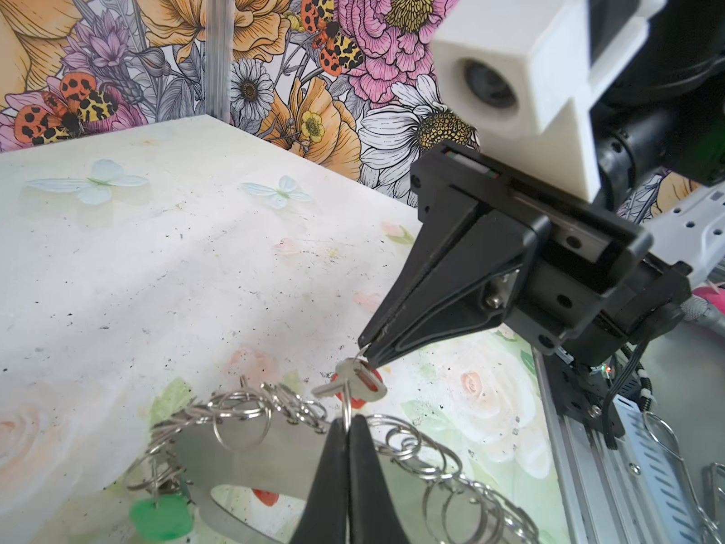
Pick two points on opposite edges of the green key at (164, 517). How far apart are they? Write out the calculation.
Actual span ≈ 3.1 cm
Endpoints: (134, 524), (189, 513)
Apparent span = √((189 − 134)² + (524 − 513)²) = 56 px
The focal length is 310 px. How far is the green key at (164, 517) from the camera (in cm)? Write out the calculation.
Depth = focal length × actual span / apparent span = 310 × 3.1 / 56 = 17.2 cm
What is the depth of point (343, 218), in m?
0.505
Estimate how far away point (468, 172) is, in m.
0.143
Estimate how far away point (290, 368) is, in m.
0.277
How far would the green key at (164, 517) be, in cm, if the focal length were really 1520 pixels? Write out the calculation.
Depth = focal length × actual span / apparent span = 1520 × 3.1 / 56 = 84.1 cm
